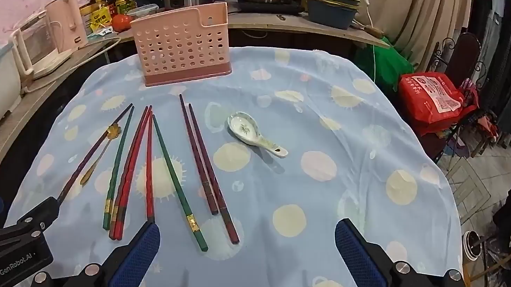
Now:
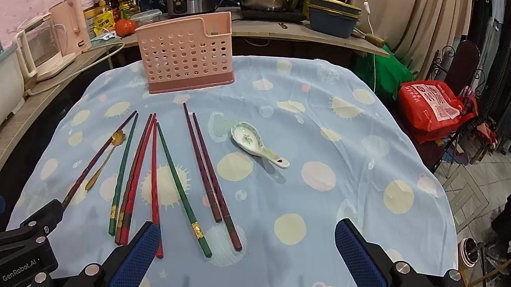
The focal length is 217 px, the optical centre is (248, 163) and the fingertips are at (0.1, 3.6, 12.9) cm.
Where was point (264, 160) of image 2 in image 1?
[262, 150]
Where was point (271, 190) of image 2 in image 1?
[270, 180]
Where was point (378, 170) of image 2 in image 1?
[379, 160]
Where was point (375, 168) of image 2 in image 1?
[376, 158]
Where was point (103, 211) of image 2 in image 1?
[98, 205]
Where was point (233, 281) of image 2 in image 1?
[230, 275]
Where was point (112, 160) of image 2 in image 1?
[107, 154]
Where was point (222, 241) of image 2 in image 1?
[218, 234]
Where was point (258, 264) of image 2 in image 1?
[256, 258]
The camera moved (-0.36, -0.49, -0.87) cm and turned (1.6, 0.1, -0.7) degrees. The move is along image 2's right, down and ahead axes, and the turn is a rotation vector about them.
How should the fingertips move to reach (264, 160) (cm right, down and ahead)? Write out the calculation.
In image 1: (262, 150)
Lens distortion: small
Without the rotation = (262, 150) rotated by (-1.6, -0.1, 0.7) degrees = (262, 156)
Shift in y = 156 - 160 = -4 px, too small to triangulate
Estimated depth: about 28.5 cm
Right of the camera = (x - centre x) * depth / focal length = (264 - 248) * 28.5 / 217 = 2.1 cm
Down from the camera = (y - centre y) * depth / focal length = (160 - 163) * 28.5 / 217 = -0.4 cm
From the fingertips = (right, down, depth) - fingertips = (2.1, -0.4, 28.5) - (0.1, 3.6, 12.9) = (2.0, -4.0, 15.6) cm
Between the fingers? no
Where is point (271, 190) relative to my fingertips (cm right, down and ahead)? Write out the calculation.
In image 1: (270, 180)
Lens distortion: small
Without the rotation = (270, 180) rotated by (-1.6, -0.1, 0.7) degrees = (269, 186)
Shift in y = 186 - 190 = -4 px, too small to triangulate
Estimated depth: about 25.2 cm
Right of the camera = (x - centre x) * depth / focal length = (271 - 248) * 25.2 / 217 = 2.7 cm
Down from the camera = (y - centre y) * depth / focal length = (190 - 163) * 25.2 / 217 = 3.1 cm
From the fingertips = (right, down, depth) - fingertips = (2.7, 3.1, 25.2) - (0.1, 3.6, 12.9) = (2.6, -0.5, 12.3) cm
Between the fingers? no
